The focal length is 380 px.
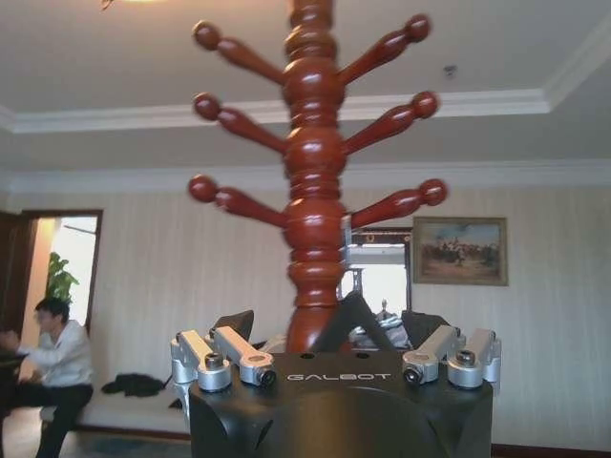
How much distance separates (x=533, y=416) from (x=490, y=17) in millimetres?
3041

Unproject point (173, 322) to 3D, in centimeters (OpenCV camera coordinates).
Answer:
(-129.8, 85.6, 362.7)

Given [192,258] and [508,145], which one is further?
[192,258]

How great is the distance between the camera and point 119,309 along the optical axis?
371.4cm

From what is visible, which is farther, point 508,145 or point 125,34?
point 508,145

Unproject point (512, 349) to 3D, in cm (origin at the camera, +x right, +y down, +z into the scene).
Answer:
(175.8, 99.9, 321.2)

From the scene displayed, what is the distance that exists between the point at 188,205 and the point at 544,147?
129.03 inches

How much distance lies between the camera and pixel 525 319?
323.7 centimetres

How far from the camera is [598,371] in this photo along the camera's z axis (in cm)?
310.0

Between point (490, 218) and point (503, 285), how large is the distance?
2.022 ft

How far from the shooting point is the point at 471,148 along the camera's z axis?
3173mm

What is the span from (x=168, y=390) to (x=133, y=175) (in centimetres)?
219.2

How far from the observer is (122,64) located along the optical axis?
7.561 ft

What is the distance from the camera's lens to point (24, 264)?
3.944 m

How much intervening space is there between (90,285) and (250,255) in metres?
1.696

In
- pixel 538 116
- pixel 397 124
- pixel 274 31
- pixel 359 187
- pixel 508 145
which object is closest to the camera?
pixel 397 124

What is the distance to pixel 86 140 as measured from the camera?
3141mm

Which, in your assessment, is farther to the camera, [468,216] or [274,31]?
[468,216]

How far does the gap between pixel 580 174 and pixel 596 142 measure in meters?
0.454

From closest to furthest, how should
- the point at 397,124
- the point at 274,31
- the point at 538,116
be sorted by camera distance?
the point at 397,124, the point at 274,31, the point at 538,116

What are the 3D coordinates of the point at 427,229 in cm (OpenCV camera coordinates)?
(110.0, -3.8, 345.8)

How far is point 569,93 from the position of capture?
2.284 m

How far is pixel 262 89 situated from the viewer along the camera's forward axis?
8.371ft
